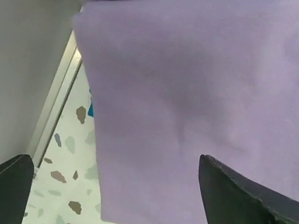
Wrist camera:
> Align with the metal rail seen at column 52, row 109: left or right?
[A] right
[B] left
[B]
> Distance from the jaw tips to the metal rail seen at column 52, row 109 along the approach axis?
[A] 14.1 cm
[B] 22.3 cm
[A]
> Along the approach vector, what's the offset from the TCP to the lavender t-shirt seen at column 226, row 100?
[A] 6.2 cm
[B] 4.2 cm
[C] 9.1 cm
[A]
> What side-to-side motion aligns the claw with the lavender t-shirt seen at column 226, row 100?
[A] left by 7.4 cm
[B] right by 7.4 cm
[B]
